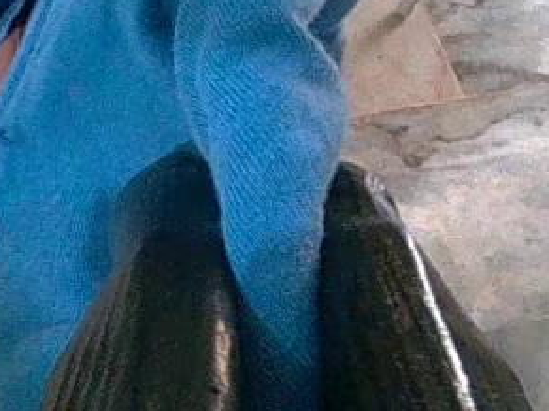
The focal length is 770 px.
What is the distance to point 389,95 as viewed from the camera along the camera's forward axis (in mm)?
1005

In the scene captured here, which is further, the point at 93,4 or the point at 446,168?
the point at 446,168

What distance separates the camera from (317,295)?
0.070 metres

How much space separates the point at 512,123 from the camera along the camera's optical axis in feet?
3.309

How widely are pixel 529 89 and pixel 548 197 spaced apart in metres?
0.155

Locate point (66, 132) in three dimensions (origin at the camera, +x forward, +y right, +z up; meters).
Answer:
(0.111, -0.031, 0.011)

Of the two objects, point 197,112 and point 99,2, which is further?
point 99,2

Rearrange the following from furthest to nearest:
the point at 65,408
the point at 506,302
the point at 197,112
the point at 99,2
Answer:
1. the point at 506,302
2. the point at 99,2
3. the point at 197,112
4. the point at 65,408

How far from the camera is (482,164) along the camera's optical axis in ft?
3.210

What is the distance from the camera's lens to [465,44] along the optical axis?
1054 mm

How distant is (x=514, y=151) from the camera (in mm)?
992

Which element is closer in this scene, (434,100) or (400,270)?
(400,270)

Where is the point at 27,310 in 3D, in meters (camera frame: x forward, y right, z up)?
(0.110, -0.036, -0.016)

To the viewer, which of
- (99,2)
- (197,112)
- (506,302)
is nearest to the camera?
(197,112)

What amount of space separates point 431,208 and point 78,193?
862mm

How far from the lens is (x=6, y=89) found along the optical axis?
4.71 inches

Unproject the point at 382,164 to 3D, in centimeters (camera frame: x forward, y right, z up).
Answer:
(96.1, 13.1, 5.0)

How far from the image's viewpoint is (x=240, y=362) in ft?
0.219

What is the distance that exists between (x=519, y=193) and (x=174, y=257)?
95.2 cm

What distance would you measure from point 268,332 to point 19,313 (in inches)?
2.26

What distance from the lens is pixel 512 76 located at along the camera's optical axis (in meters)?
1.040

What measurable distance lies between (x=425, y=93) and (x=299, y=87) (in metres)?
0.965
